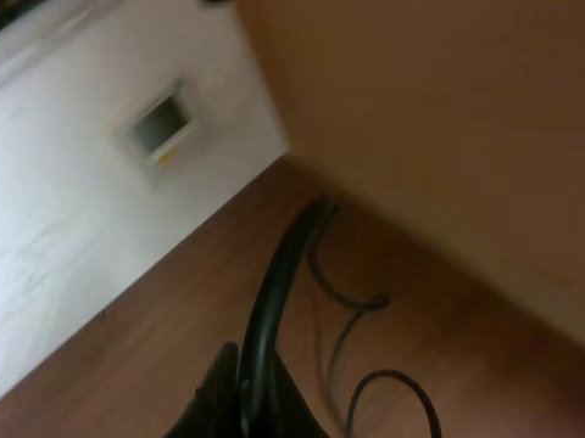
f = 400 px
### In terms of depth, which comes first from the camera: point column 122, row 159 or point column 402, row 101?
point column 402, row 101

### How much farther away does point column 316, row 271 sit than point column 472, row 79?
250 millimetres

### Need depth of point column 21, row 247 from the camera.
495 millimetres

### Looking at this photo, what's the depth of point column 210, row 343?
568 millimetres

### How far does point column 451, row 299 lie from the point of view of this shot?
532 millimetres

